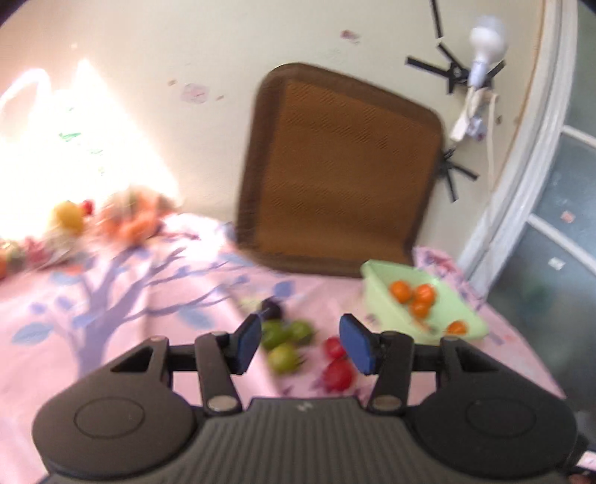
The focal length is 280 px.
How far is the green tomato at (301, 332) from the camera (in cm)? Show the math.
Physical span: about 2.7 cm
Edge pixels: (301, 319), (301, 345)
Span in pixels = 345 - 319 = 26 px
Distance from the camera = focal length * physical span / span in pixels = 280 * 2.7 / 26 = 29.1 cm
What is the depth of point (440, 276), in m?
0.587
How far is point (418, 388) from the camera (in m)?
0.270
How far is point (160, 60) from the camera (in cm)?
28.0
